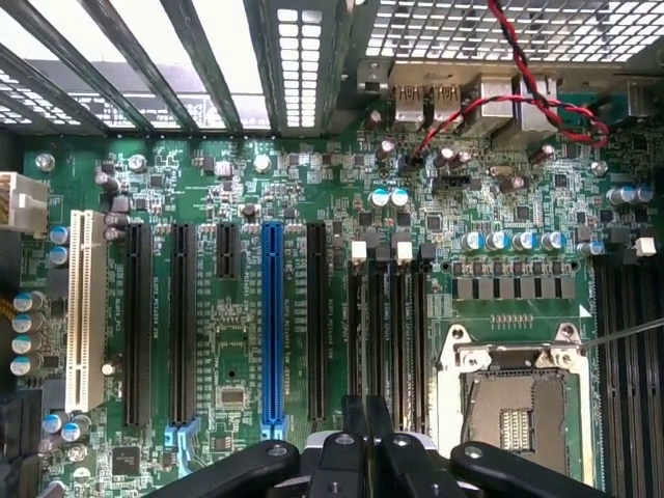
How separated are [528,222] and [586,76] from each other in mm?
69

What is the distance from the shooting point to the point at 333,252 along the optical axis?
19.6 centimetres

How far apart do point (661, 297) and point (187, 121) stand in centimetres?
24.4

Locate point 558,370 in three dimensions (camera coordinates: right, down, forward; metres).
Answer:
(0.111, 0.057, 0.197)

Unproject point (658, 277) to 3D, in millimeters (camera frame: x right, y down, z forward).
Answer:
(163, 12, 201)

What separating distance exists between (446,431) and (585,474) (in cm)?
7.3

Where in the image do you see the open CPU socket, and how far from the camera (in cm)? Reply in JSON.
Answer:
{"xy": [514, 399], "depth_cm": 19.6}

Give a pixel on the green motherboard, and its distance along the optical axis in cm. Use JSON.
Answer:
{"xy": [238, 177], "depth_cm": 19.6}

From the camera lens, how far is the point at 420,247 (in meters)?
0.181

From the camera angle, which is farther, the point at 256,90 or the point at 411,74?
the point at 411,74

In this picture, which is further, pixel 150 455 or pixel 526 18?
pixel 150 455

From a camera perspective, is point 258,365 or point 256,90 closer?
point 256,90

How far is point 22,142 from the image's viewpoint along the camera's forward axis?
0.615ft

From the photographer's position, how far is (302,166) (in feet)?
0.650

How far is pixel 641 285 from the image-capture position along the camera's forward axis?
7.91 inches

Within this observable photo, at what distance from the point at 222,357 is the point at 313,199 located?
0.282 ft

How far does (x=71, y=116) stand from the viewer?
0.560 ft

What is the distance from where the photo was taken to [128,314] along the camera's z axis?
0.183m

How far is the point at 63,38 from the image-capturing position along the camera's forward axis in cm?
11.7
